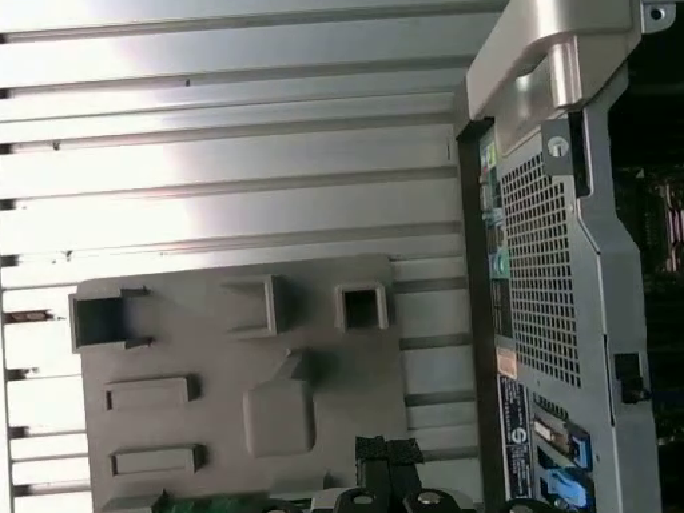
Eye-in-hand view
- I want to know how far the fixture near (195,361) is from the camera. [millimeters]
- 362 mm.
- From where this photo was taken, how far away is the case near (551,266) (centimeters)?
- 25 cm.
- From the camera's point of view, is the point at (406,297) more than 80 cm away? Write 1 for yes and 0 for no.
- 0
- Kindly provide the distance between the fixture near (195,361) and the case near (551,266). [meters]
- 0.24 m.
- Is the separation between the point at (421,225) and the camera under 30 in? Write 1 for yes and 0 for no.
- 1
